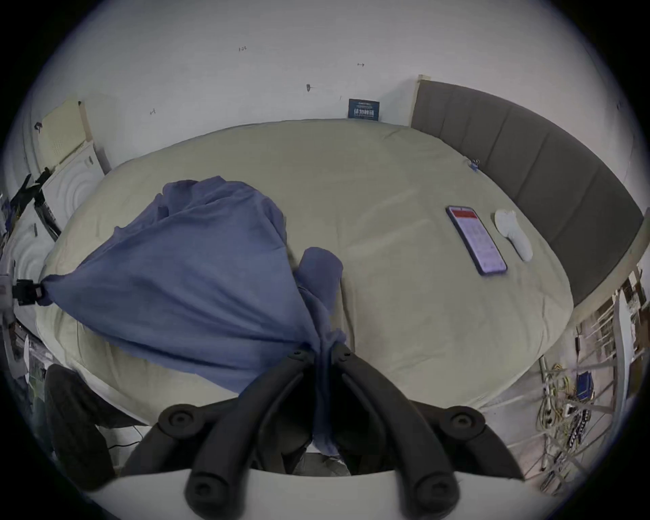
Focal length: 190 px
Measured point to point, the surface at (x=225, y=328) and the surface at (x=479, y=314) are 32.4cm apart.
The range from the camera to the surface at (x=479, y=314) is 20.5cm.
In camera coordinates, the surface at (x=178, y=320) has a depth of 18.2cm.
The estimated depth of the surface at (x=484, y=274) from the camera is 24.2cm.
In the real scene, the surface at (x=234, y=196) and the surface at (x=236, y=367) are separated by 25.1cm, point to point.
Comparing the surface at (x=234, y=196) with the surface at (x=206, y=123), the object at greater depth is the surface at (x=206, y=123).
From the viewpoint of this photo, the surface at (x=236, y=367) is 16.2cm away.
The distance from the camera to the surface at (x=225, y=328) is 18.4cm.
